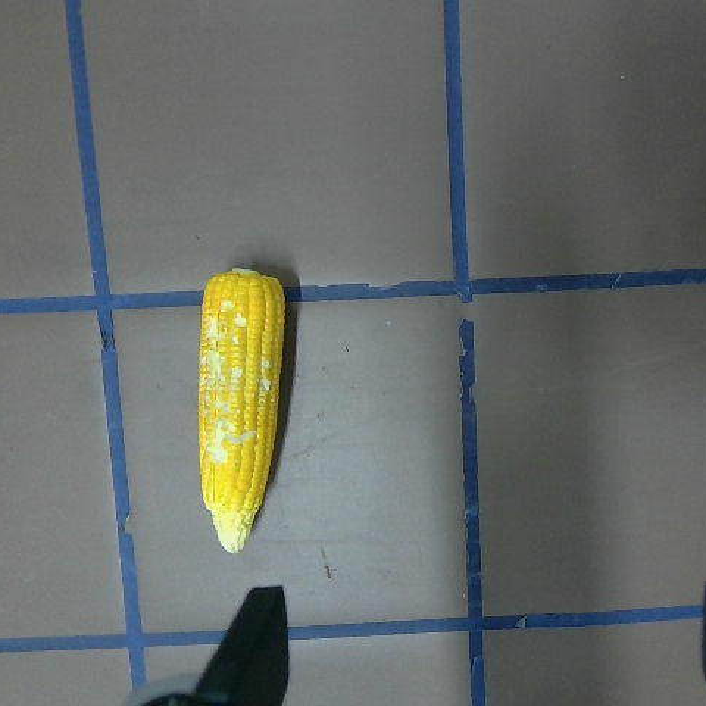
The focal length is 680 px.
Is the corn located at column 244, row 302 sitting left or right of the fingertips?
My answer: left.
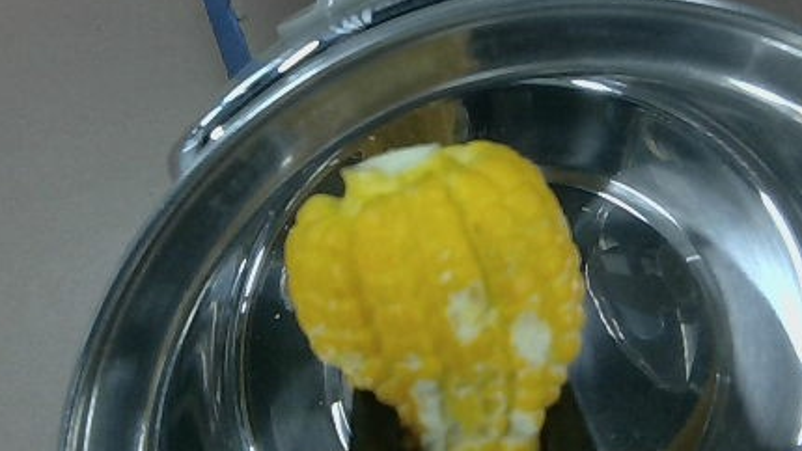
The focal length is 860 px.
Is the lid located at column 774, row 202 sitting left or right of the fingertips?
My answer: right.
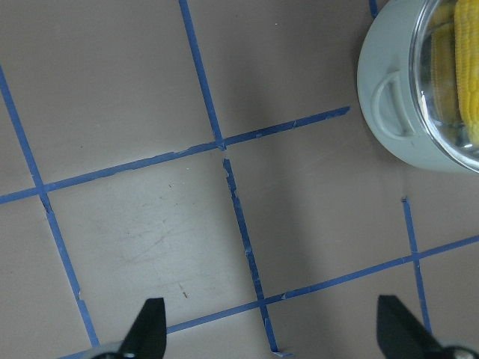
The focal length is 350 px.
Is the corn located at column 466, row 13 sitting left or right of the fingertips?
My answer: right.
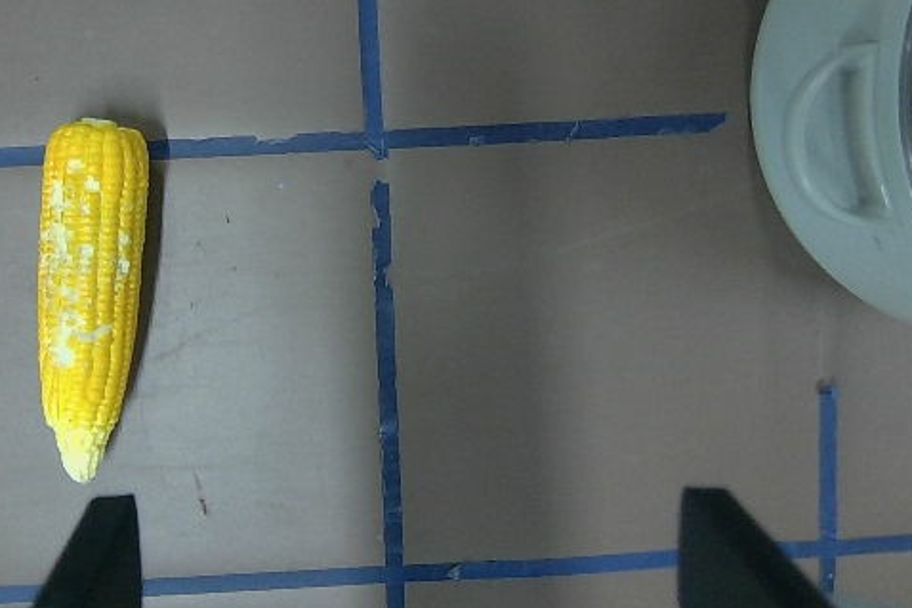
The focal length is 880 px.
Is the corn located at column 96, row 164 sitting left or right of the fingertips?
My answer: left.
